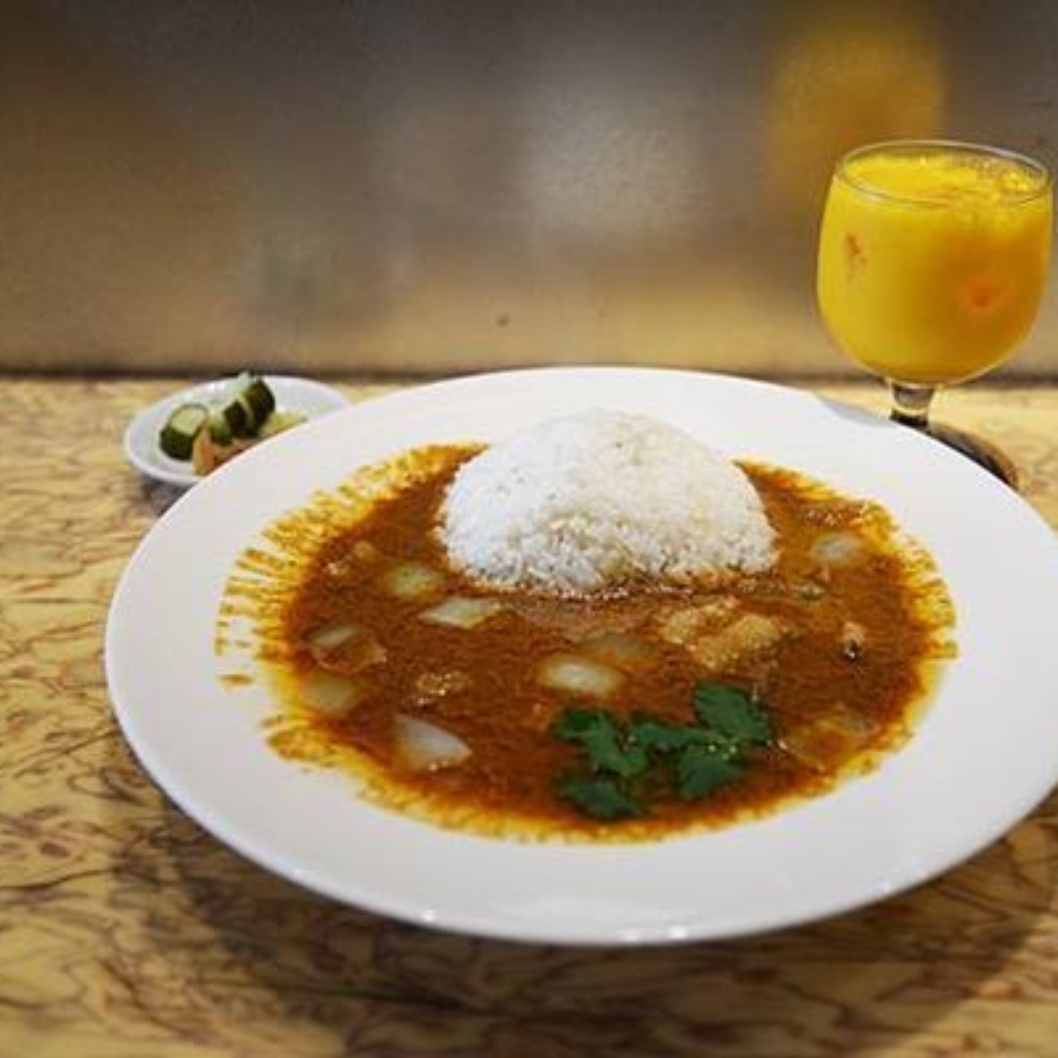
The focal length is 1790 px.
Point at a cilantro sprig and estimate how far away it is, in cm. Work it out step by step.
Location: (659, 752)
Edge pixels: (556, 784), (768, 726)
Span in pixels = √((768 − 556)² + (784 − 726)²) = 220 px
Actual span ≈ 5.8 cm
Depth = focal length × actual span ÷ span in pixels = 1790 × 5.8 ÷ 220 = 47.2 cm
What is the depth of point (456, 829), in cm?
44.8
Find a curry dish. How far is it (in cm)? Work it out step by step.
Location: (572, 662)
Edge pixels: (223, 620), (948, 657)
Span in pixels = √((948 − 223)² + (657 − 620)²) = 726 px
Actual span ≈ 21.2 cm
Depth = focal length × actual span ÷ span in pixels = 1790 × 21.2 ÷ 726 = 52.3 cm
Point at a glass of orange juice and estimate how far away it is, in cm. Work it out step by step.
Location: (935, 265)
Edge pixels: (921, 429), (942, 141)
Span in pixels = √((942 − 921)² + (429 − 141)²) = 289 px
Actual span ≈ 9.8 cm
Depth = focal length × actual span ÷ span in pixels = 1790 × 9.8 ÷ 289 = 60.7 cm
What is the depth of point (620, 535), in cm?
56.9
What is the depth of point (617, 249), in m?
0.718
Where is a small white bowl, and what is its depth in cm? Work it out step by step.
Location: (215, 398)
Edge pixels: (128, 450), (334, 390)
Span in pixels = √((334 − 128)² + (450 − 390)²) = 215 px
Actual span ≈ 8.3 cm
Depth = focal length × actual span ÷ span in pixels = 1790 × 8.3 ÷ 215 = 69.1 cm
